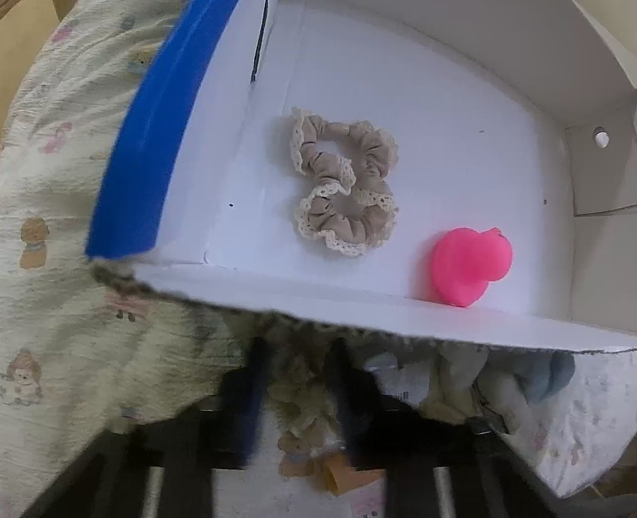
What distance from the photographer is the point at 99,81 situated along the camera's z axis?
5.13 inches

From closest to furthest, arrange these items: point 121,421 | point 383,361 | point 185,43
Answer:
point 185,43 < point 121,421 < point 383,361

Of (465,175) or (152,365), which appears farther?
(465,175)

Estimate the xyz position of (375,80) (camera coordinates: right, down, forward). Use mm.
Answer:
(39, -118, 174)

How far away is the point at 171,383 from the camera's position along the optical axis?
117 mm

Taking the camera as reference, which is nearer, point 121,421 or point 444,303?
point 121,421

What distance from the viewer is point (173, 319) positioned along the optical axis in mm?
123

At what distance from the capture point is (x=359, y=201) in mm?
150

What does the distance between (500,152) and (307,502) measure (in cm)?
27.2

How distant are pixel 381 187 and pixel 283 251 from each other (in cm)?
5.9

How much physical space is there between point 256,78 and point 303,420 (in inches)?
7.41

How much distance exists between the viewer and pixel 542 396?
5.58 inches

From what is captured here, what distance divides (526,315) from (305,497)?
0.672 feet

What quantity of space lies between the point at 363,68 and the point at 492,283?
0.170m

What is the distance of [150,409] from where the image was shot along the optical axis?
11.2cm

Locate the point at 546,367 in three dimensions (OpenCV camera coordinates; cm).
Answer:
(14.2, 6.5, 13.8)

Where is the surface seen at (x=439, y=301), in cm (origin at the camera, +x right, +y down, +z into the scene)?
(7.3, 2.5, 17.1)

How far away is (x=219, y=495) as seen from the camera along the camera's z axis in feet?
0.355

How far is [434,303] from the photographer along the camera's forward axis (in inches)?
6.70

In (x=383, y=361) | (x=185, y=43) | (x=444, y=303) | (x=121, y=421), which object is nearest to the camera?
(x=185, y=43)

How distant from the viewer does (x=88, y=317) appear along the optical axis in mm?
111

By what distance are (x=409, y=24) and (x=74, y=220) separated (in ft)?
0.888
